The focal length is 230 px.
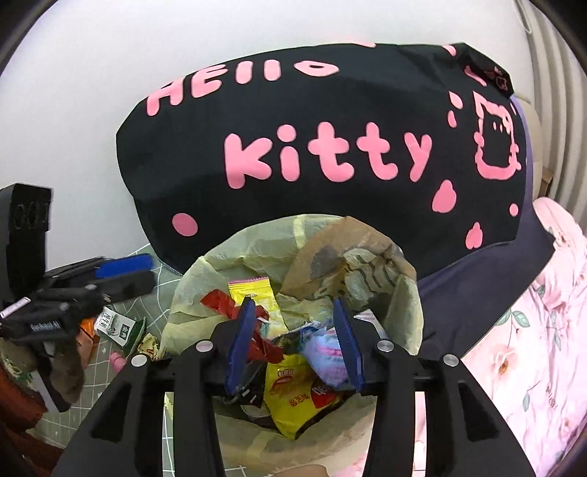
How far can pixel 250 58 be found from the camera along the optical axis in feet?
0.767

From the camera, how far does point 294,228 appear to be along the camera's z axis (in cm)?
21.4

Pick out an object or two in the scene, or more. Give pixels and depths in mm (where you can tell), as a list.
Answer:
- yellow chip bag (294, 396)
- blue-white wrapper (327, 352)
- small green carton (121, 327): 288 mm
- black Hello Kitty cushion (330, 147): 243 mm

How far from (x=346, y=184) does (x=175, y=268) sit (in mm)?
272

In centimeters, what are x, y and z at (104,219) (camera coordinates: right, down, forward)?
(-36.0, -5.1, 31.6)

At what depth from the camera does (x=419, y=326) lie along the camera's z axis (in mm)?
115

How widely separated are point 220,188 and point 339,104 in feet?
0.568

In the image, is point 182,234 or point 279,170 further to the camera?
point 182,234

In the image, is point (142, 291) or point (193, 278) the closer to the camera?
point (142, 291)

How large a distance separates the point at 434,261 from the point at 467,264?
126 mm

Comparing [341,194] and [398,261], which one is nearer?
[398,261]

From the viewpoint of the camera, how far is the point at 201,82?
220 mm

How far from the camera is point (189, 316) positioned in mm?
191

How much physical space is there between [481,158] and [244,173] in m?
0.470

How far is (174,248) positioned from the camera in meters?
0.287

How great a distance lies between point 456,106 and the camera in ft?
0.824

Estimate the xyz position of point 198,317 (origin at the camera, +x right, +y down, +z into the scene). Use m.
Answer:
(-0.090, 0.066, 0.193)

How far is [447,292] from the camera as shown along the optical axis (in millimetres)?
388
